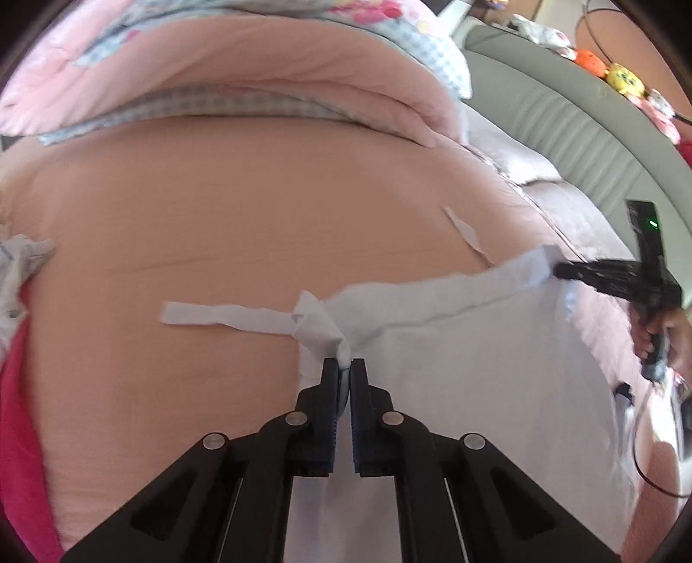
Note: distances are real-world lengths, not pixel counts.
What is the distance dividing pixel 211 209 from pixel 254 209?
0.126 feet

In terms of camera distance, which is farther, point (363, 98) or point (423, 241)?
point (363, 98)

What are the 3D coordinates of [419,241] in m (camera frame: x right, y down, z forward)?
(0.072, -0.051, 0.238)

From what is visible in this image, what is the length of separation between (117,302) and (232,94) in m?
0.38

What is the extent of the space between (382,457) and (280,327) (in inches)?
3.99

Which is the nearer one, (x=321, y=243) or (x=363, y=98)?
(x=321, y=243)

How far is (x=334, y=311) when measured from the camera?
16.0cm

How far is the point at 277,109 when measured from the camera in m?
0.36

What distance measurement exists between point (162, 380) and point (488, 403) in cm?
19.3

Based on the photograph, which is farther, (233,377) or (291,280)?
(291,280)

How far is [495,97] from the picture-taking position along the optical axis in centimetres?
70.5

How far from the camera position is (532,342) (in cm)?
18.1

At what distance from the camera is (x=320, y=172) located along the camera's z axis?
0.898 feet

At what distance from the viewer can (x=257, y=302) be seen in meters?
0.16

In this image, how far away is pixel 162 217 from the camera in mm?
179

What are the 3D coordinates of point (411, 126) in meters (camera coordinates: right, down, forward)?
(0.129, -0.319, 0.415)

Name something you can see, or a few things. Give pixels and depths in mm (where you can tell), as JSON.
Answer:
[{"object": "pink bed sheet", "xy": [260, 208], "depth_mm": 212}, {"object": "flat tie strip", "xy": [225, 315]}, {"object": "pale blue garment", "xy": [454, 390], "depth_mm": 144}]

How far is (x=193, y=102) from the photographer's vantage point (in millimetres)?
302
